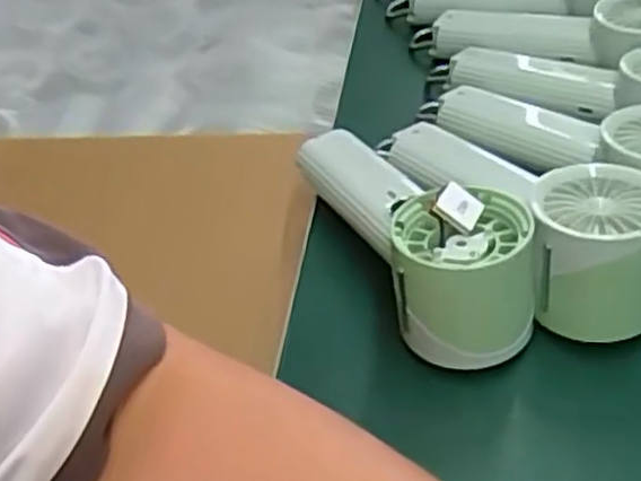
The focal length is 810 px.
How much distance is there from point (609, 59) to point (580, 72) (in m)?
0.018

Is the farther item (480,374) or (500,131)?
(500,131)

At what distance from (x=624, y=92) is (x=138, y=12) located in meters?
0.607

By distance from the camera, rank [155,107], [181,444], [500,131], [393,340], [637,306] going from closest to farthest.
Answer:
1. [181,444]
2. [637,306]
3. [393,340]
4. [500,131]
5. [155,107]

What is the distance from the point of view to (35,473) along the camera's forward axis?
0.264 metres

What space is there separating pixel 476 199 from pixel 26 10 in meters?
0.690

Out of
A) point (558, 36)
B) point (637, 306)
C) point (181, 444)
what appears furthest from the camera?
point (558, 36)

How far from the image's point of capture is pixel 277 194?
0.540 m

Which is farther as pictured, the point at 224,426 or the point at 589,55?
the point at 589,55

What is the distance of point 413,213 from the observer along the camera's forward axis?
15.11 inches

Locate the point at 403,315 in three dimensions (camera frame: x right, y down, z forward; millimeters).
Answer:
(39, 35, 381)

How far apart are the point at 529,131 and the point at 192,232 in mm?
237

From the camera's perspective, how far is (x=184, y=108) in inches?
29.79

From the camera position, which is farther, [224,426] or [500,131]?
[500,131]

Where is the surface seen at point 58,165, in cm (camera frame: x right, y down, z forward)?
(-18.8, -5.4, 58.1)

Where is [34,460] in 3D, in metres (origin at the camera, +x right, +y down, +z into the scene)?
(-0.092, 0.071, 0.261)

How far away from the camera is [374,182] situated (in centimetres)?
44.0

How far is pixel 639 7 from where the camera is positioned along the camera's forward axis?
496mm

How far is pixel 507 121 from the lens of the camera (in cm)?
47.8

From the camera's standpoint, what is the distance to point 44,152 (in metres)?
0.580

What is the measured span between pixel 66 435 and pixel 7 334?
38 mm

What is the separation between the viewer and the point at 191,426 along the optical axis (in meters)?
0.279

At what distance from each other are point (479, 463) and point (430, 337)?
0.061m
